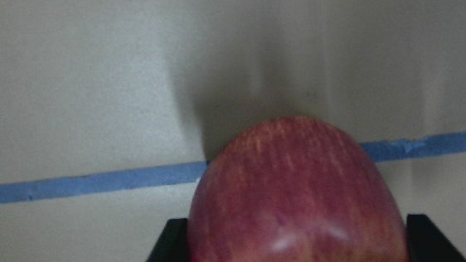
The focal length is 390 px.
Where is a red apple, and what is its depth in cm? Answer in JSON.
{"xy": [293, 209], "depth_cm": 12.9}
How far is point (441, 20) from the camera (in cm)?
14.0
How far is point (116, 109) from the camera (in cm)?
15.3
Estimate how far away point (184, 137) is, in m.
0.158
